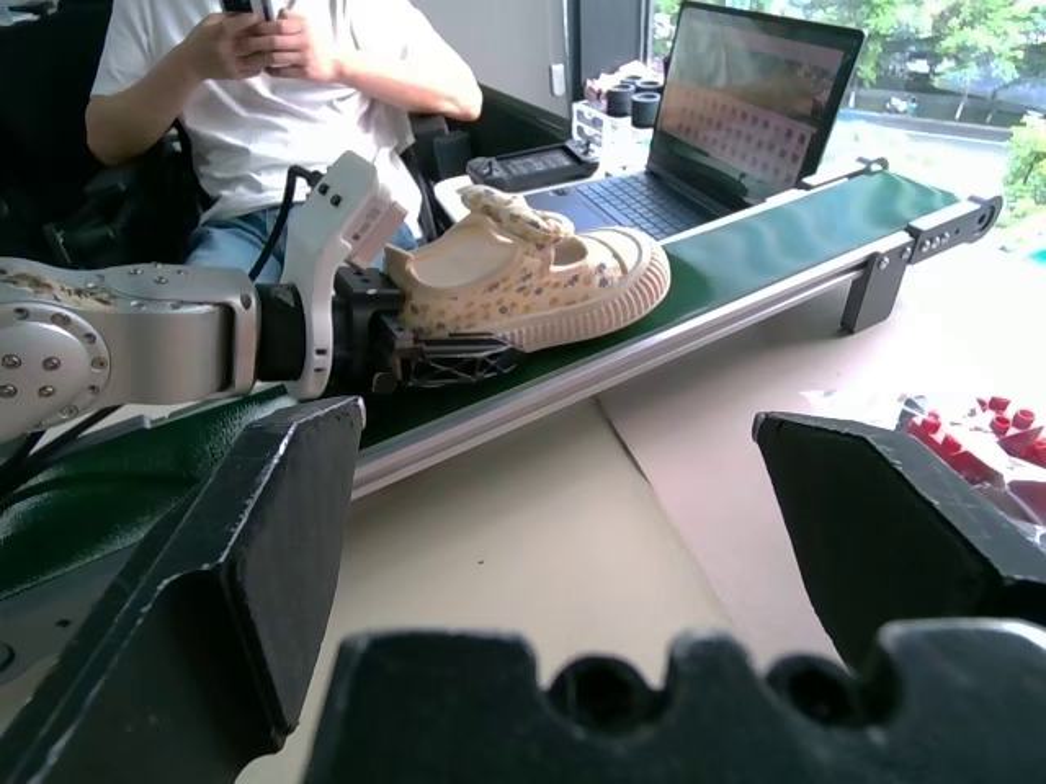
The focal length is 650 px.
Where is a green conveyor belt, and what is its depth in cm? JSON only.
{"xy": [92, 505], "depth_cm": 30.5}
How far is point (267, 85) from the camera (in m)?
0.94
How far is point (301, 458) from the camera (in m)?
0.08
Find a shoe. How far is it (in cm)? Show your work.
Pixel: (510, 273)
Edges: (516, 347), (536, 211)
Size in the image = √((536 − 516)² + (347 − 211)²) = 137 px
Real size ≈ 7.1 cm
Distance = focal length × real size / size in the image = 650 × 7.1 / 137 = 33.7 cm
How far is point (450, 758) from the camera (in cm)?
4.2
